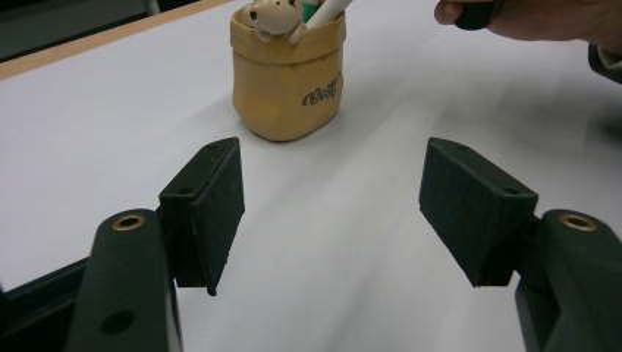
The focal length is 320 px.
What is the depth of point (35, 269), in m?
0.167
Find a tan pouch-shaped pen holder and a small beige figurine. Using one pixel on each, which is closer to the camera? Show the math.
Tan pouch-shaped pen holder: at (286, 81), depth ≈ 20.4 cm
Small beige figurine: at (272, 16), depth ≈ 16.9 cm
Compare the depths: 16.9 < 20.4
Closer: small beige figurine
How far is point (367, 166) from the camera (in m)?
0.219
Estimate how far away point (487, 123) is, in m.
0.253
